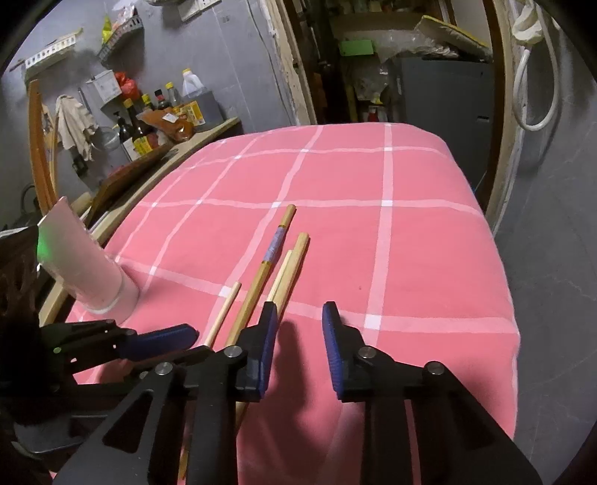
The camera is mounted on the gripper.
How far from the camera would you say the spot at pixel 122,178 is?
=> 39.6 cm
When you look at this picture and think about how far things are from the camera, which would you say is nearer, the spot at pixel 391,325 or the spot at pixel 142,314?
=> The spot at pixel 391,325
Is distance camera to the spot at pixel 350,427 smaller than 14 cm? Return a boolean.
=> True
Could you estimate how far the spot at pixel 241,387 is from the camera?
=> 6.5 cm
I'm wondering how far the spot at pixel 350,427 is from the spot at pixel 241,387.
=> 6.8 cm
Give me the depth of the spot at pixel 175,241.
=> 22.8 cm
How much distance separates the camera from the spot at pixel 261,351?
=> 8.2 cm
